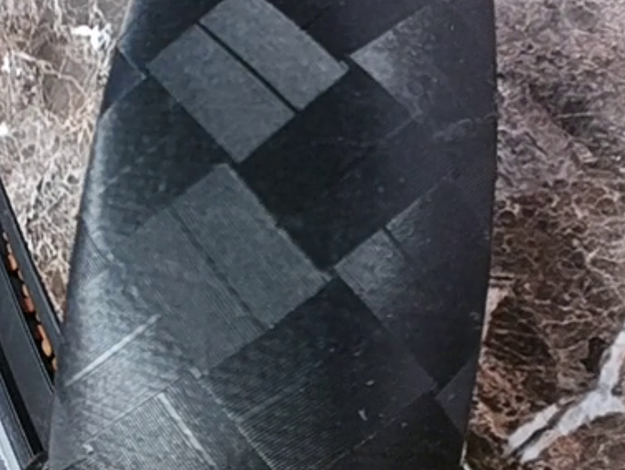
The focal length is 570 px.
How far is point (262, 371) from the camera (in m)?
0.068
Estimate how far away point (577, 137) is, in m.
0.130
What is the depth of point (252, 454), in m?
0.067
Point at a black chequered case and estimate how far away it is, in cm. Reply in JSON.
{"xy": [287, 208], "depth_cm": 7.2}
